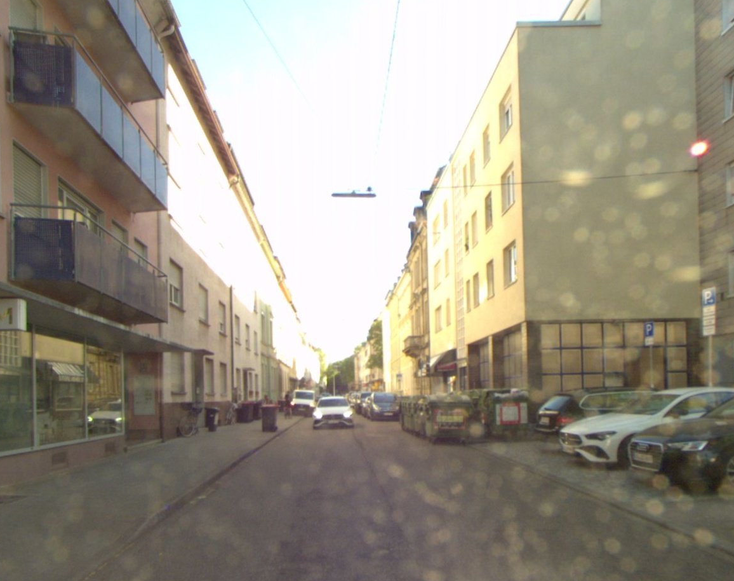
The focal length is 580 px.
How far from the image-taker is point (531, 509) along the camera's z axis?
7.76 m

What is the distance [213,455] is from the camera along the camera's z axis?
540 inches

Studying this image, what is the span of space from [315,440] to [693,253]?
14.3 metres

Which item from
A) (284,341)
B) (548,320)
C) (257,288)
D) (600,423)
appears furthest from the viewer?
(284,341)

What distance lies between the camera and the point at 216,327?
24.3m

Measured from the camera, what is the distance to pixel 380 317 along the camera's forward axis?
80099 millimetres

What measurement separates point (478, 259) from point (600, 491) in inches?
721

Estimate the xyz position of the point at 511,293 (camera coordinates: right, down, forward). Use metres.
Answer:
(5.15, 0.26, 21.58)

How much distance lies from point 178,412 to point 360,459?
7276 mm

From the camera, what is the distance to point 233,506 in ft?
27.1

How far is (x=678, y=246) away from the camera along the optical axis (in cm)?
2054

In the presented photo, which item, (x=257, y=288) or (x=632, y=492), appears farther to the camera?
(x=257, y=288)

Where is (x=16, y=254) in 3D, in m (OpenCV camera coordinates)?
(-5.45, -0.53, 8.91)

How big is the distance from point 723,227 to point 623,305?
12.0 ft

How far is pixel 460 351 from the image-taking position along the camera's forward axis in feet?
101

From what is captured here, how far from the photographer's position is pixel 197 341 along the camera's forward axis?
67.6ft

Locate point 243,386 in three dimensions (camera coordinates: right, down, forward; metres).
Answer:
(-6.77, 5.23, 30.56)

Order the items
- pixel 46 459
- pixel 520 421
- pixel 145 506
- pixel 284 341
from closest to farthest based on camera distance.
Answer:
pixel 145 506
pixel 46 459
pixel 520 421
pixel 284 341

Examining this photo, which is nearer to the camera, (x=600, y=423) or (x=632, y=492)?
(x=632, y=492)

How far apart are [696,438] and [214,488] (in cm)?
771

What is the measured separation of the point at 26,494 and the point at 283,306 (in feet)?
158

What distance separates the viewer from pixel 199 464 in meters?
12.1

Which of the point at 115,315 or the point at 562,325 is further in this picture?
the point at 562,325
